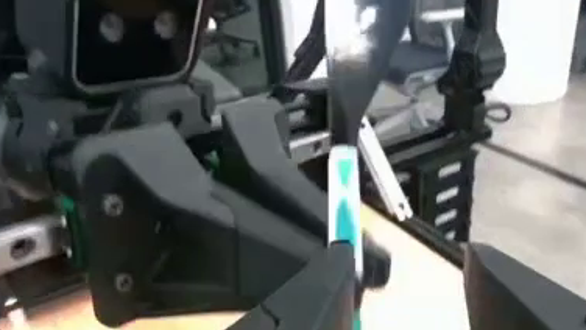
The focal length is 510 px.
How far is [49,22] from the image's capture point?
6.71 inches

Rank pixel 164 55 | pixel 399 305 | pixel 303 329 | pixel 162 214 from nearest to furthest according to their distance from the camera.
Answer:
pixel 303 329 < pixel 162 214 < pixel 164 55 < pixel 399 305

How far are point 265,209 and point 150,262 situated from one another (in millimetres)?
40

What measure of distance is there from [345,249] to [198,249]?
0.214ft

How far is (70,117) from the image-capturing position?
0.186 metres

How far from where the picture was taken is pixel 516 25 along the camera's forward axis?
2.736 meters

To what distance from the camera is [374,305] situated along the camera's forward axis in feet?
1.622

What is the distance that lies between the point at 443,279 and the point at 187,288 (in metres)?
0.411

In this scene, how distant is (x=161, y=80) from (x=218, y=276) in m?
0.074

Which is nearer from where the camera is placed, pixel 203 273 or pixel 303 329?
pixel 303 329

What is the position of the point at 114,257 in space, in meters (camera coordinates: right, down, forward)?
(-0.053, 0.028, 0.160)

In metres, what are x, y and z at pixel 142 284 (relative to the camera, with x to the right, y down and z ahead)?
(-0.046, 0.037, 0.162)

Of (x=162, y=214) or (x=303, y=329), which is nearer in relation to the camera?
(x=303, y=329)

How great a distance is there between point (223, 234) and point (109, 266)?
0.126 ft

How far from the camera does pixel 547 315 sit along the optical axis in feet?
0.225

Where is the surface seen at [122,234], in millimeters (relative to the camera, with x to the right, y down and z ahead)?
(-50, 21, 158)

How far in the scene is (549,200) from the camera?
2.001m

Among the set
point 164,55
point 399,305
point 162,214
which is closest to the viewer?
point 162,214

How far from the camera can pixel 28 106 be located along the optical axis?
19.2 centimetres

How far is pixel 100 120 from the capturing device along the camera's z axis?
0.188 metres

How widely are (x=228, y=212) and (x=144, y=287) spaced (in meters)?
0.038

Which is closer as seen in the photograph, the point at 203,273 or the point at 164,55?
the point at 203,273

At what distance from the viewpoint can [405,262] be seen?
1.808 feet
